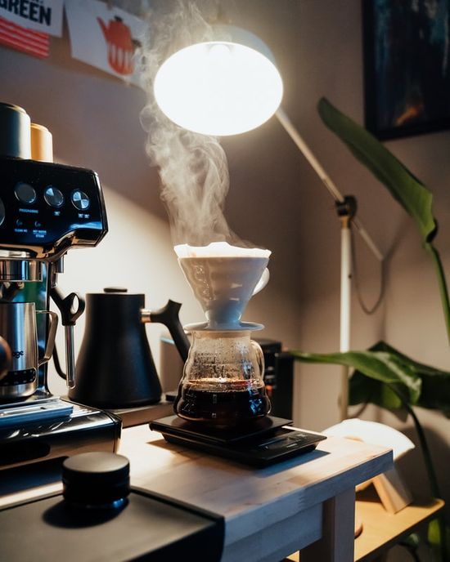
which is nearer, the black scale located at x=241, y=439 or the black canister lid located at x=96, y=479 the black canister lid
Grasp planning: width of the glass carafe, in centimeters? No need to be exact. 11 cm
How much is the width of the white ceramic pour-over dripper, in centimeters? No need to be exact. 12 cm
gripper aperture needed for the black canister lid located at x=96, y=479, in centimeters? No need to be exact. 5 cm
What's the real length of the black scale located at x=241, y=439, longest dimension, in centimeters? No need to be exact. 20 cm
